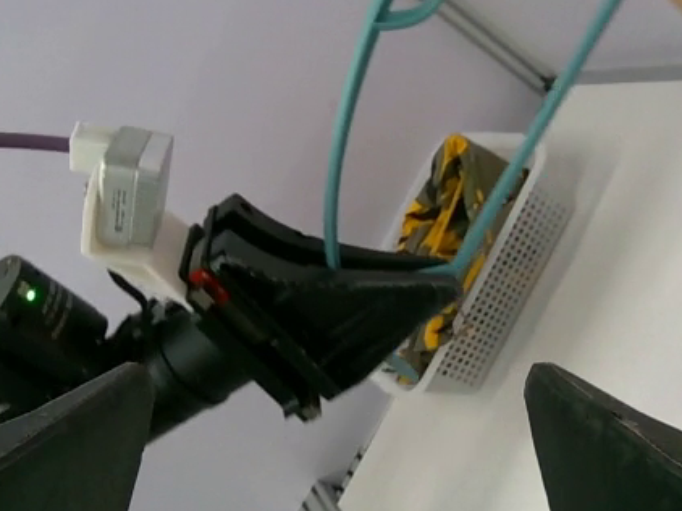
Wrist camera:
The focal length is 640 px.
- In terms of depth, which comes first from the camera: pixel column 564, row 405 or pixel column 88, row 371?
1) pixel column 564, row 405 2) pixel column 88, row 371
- 1
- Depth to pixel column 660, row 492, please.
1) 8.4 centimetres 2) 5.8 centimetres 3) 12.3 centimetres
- 1
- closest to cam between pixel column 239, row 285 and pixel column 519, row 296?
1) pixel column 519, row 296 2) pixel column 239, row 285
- 2
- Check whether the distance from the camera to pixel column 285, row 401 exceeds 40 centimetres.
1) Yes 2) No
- 2
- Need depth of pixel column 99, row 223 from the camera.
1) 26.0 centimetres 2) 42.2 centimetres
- 1
